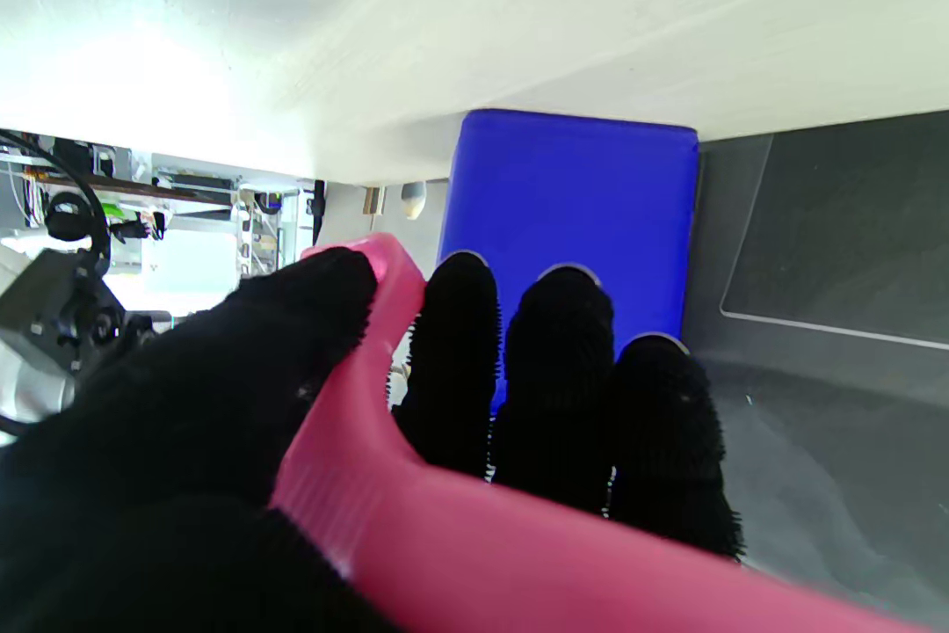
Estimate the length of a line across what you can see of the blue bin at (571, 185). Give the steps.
True size ≈ 19.6 cm
Opposite edges: (446, 217), (688, 243)
Size in the image = √((688 - 446)² + (243 - 217)²) = 243 px
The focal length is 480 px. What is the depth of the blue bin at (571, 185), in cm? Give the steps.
Distance = focal length · true size / size in the image = 480 · 19.6 / 243 = 38.7 cm
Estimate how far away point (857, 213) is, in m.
0.38
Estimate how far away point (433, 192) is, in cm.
85.3
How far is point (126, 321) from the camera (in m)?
0.22
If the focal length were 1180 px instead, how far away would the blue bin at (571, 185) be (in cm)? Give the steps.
Distance = focal length · true size / size in the image = 1180 · 19.6 / 243 = 95.2 cm
